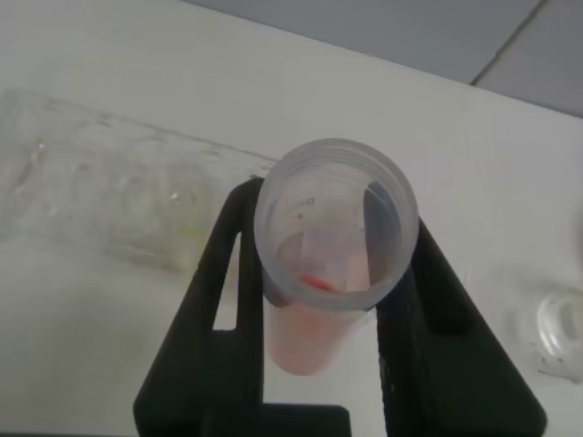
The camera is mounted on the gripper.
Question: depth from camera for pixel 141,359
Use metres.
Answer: approx. 0.287 metres

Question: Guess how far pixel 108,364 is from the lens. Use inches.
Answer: approx. 11.1 inches

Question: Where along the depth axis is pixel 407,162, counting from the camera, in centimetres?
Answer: approx. 37.6 centimetres

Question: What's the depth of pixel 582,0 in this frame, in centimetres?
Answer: approx. 32.1 centimetres

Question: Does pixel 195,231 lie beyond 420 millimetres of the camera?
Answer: no

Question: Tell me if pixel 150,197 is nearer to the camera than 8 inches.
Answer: no

